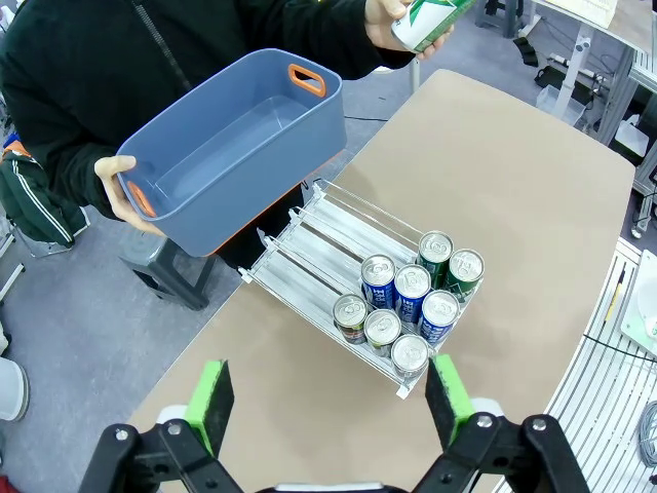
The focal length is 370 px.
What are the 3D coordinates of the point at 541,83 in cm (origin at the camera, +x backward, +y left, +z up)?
(-201.4, -141.4, 110.3)

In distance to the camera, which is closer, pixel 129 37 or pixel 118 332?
pixel 129 37

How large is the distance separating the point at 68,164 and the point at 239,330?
43.9 centimetres

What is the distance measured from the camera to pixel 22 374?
155.9cm

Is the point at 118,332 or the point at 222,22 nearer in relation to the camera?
the point at 222,22

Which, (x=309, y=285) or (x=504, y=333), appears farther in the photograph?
(x=309, y=285)

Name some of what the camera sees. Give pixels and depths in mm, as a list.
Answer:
- dispenser [309, 239]: 723 mm
- tub [231, 144]: 524 mm

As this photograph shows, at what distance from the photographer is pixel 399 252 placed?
67.8 centimetres

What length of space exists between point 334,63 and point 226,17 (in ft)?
0.725

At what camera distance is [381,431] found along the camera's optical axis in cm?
55.0

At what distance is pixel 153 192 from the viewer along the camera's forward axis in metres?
0.490

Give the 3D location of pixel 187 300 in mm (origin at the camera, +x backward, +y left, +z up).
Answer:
(-1595, 653, -236)

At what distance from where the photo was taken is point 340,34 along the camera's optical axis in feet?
1.628

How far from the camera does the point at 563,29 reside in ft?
7.493

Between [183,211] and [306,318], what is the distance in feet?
1.160

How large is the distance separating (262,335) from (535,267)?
52.8cm

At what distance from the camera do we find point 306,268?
27.46 inches

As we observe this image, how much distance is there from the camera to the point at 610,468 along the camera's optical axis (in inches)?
20.43
